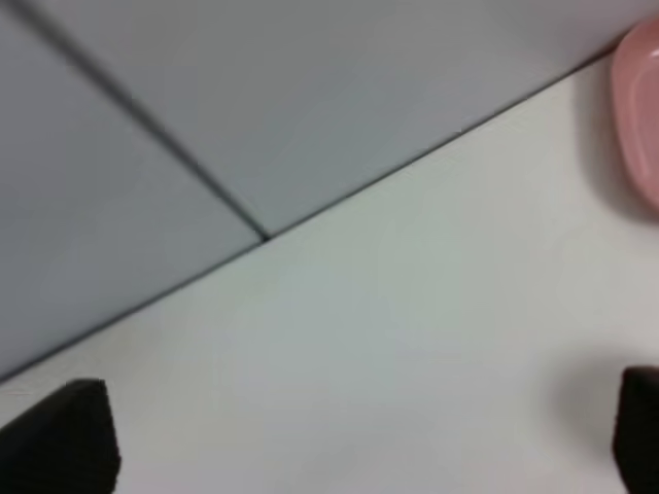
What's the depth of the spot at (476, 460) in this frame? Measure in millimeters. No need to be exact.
around 327 mm
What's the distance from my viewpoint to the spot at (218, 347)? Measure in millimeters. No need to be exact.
around 350 mm
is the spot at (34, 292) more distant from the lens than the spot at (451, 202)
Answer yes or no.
no
